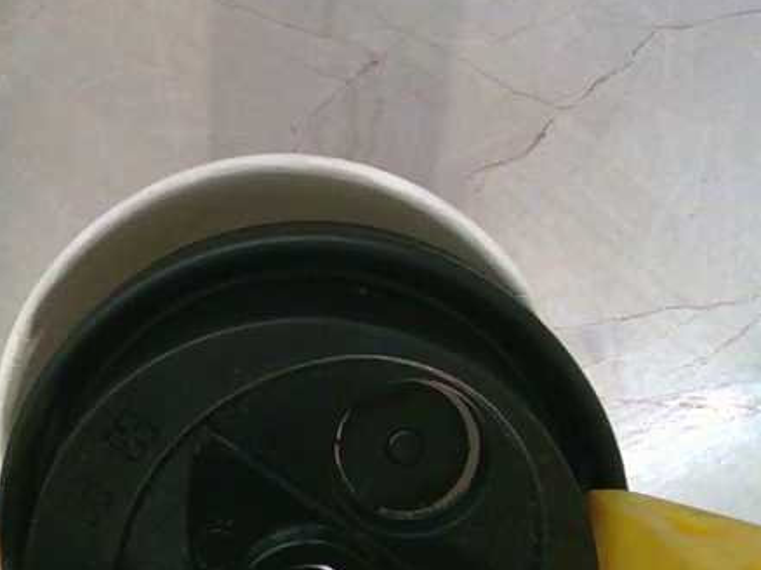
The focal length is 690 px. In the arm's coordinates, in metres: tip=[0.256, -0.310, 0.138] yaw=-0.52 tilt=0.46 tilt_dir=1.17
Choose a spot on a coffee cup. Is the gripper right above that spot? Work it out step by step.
Coffee cup: at (308, 496)
Going straight down, the gripper lands at: (286, 529)
Offset right in the picture ≈ 0.003 m
Offset up in the picture ≈ 0.009 m
Picture right, in the arm's axes = (cos(yaw), sin(yaw)) = (cos(-0.52), sin(-0.52)) = (0.868, -0.497)
Picture up, in the arm's axes = (-sin(yaw), cos(yaw)) = (0.497, 0.868)
Move = offset right * picture right + offset up * picture up = 0.003 * (0.868, -0.497) + 0.009 * (0.497, 0.868) = (0.007, 0.006) m
Target = tip + move = (0.256, -0.310) + (0.007, 0.006) = (0.263, -0.304) m
Distance to move = sqrt(0.007^2 + 0.006^2) = 0.009 m
Lined up (within 0.02 m)? 0.009 < 0.02, so yes
